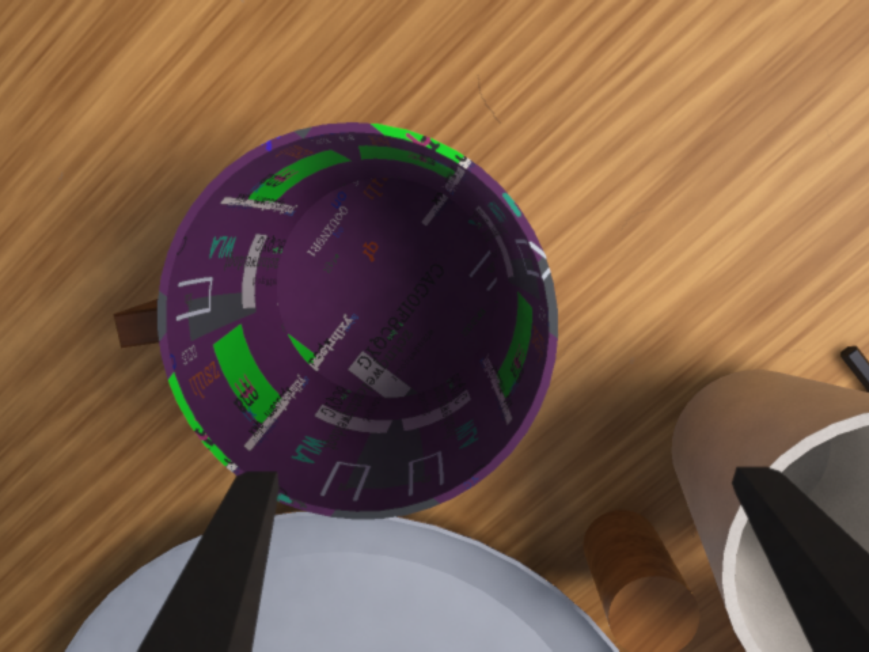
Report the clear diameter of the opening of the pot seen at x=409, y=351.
~9.6 centimetres
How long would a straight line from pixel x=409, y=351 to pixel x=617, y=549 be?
~9.8 centimetres
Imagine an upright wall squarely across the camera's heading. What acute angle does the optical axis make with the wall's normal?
~79 degrees
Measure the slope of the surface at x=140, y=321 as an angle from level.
~0 degrees
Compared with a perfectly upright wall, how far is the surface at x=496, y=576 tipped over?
~64 degrees
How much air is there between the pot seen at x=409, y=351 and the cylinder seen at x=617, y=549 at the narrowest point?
~6.8 centimetres
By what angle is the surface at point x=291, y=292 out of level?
~0 degrees
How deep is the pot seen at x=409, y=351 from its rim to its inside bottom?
~7.5 centimetres
